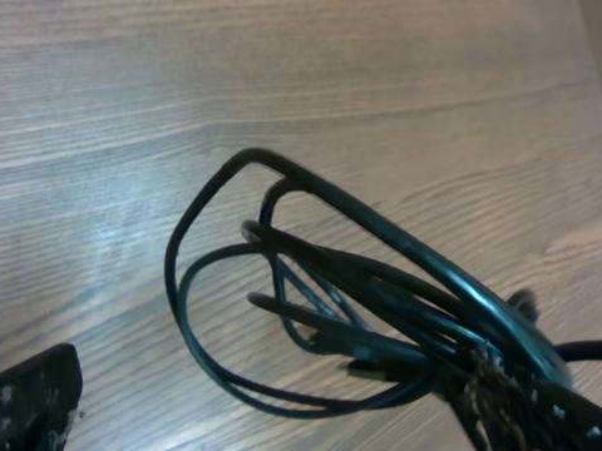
How far back from the lens is the point at 233,120 in meters?
0.348m.
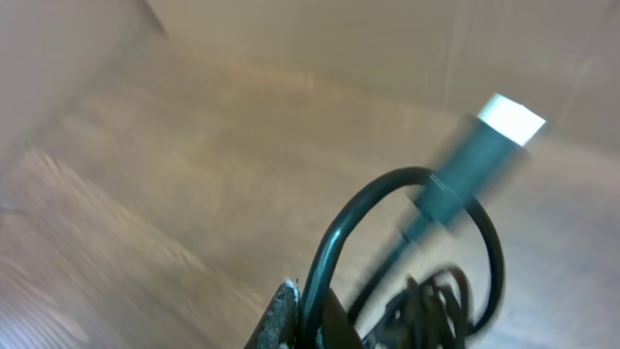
How far back from the lens is the point at 149,119 in meters?
0.690m.
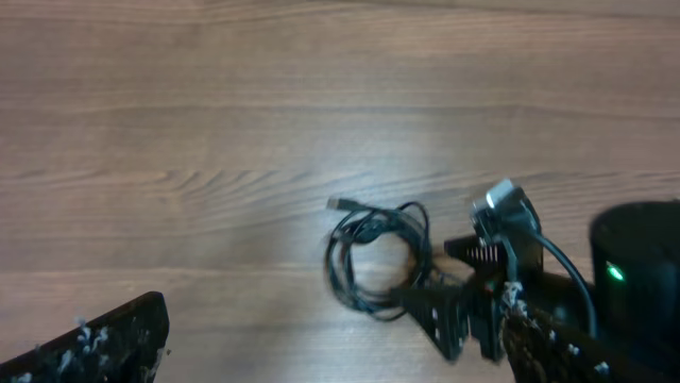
How far back from the lens is the point at 615,18 in meters?
0.547m.
